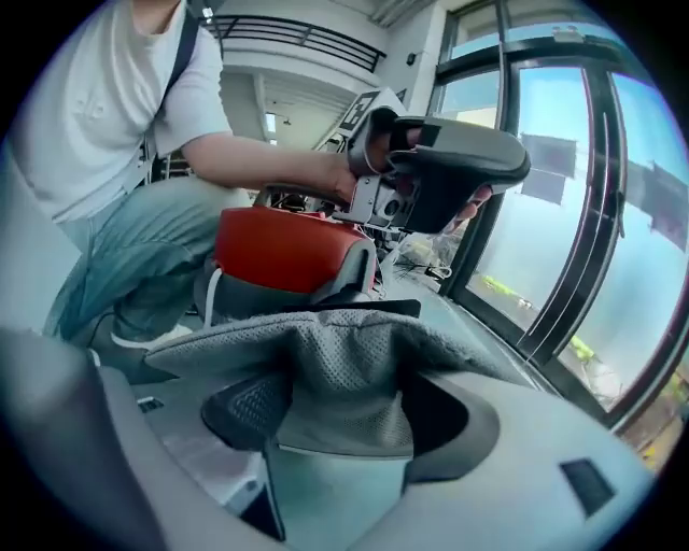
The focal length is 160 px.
What distance is the spot at 402,194 from the camera at? I need it in centimetres.
14.7

Depth estimate for the spot at 229,202, please. I need it in centimetres.
22.8

Range to the spot at 379,138? I need it in centimetres.
12.4

What distance separates the spot at 331,168 from the camera? I need it in centimetres.
17.8

What's the camera depth reading for the spot at 472,167? I need it in centimetres.
8.6

Give me the range from the camera to the spot at 295,229. I need it in centimetres.
13.2

What's the distance to the spot at 368,152 from the camera position? I need it in centimetres.
13.1

